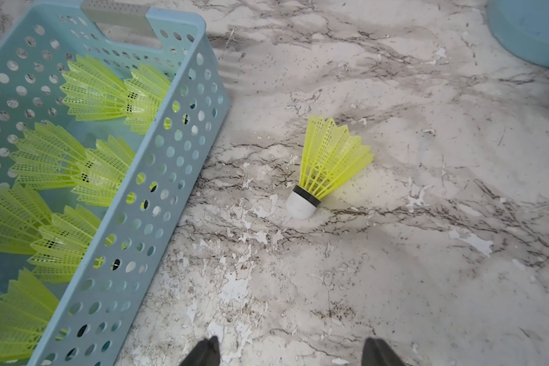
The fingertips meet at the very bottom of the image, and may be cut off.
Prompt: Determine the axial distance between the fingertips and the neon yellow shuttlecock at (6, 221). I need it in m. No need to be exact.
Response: 0.14 metres

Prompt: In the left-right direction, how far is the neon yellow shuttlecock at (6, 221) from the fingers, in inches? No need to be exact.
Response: left by 10 inches

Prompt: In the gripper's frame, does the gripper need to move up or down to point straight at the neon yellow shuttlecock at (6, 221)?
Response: down

